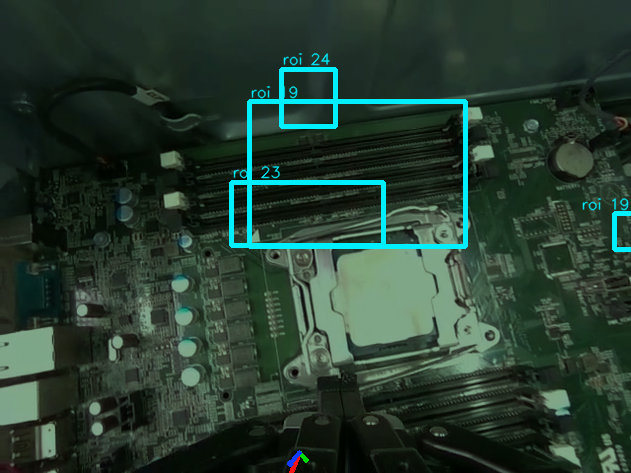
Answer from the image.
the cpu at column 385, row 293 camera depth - 180 mm.
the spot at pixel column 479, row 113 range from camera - 190 mm.
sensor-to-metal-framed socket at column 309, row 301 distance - 181 mm.
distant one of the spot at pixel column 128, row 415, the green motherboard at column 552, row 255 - The green motherboard at column 552, row 255.
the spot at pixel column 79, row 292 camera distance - 183 mm.
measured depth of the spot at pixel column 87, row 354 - 176 mm.
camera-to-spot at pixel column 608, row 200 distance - 203 mm.
